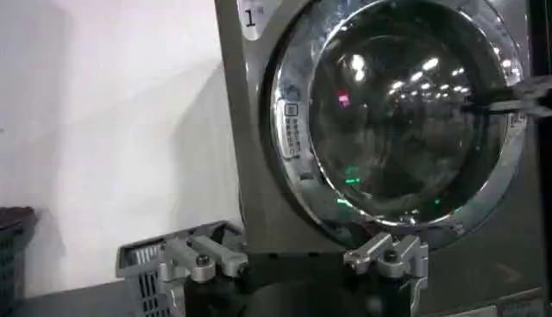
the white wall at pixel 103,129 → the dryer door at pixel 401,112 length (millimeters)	1194
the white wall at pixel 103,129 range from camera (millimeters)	1226
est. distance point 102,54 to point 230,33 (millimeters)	956
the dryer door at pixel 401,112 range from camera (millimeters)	581
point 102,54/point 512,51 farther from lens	point 102,54
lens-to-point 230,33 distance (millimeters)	545
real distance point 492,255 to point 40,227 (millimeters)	1608
